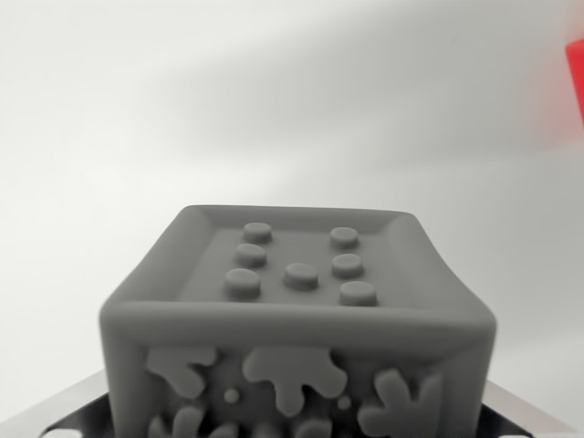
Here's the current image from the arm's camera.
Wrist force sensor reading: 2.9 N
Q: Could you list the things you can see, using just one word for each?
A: Block, object, gripper, surface
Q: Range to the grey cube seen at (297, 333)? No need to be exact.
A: 0.07 metres
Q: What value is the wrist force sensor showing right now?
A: The wrist force sensor is reading 2.9 N.
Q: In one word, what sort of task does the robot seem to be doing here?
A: Manipulation
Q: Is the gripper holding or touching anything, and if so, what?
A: It seems to be holding or touching a grey block with raised bumps on it, though the contact itself is hard to see.
